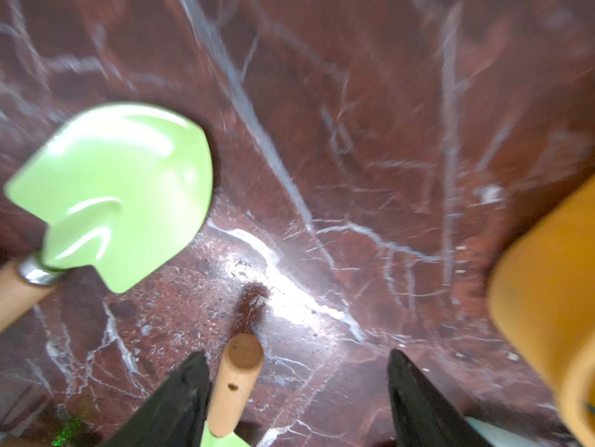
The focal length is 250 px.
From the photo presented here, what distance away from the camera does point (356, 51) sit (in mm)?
119

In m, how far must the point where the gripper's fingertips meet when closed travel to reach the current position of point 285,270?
0.063

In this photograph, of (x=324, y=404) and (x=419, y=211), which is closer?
(x=419, y=211)

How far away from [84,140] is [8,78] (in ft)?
0.140

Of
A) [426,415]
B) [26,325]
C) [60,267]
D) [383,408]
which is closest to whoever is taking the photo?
[426,415]

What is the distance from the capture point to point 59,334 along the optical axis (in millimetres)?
161

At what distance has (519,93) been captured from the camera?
0.419 ft

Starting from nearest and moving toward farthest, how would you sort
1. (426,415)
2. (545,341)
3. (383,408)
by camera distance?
1. (426,415)
2. (545,341)
3. (383,408)

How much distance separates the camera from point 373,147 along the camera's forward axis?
0.437ft

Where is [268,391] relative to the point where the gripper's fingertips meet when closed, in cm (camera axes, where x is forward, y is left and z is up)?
(9.0, 2.1, -6.6)

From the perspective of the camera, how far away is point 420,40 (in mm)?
118

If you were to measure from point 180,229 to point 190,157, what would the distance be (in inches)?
1.45

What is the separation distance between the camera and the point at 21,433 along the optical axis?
0.188m

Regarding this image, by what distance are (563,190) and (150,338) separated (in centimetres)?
26.8

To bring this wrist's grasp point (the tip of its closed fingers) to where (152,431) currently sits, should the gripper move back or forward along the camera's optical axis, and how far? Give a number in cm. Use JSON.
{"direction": "back", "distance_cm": 3.3}

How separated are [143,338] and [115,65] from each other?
15.0cm

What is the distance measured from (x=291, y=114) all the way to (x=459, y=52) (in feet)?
0.280

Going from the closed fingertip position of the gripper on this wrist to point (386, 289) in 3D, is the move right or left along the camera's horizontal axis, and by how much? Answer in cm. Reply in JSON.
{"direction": "right", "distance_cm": 5.8}

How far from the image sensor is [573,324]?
0.342 feet

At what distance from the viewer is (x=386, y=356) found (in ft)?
0.589

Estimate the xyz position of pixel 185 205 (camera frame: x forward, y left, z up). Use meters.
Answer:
(0.133, 0.060, 0.009)

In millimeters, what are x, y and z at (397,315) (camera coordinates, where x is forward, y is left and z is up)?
(169, -67, -58)

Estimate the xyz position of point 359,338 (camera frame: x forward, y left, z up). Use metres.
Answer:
(0.173, -0.042, -0.074)

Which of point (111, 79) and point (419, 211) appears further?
point (419, 211)

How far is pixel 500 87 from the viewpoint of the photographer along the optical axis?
12.7cm

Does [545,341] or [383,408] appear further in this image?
[383,408]

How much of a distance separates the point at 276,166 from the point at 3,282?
150 mm
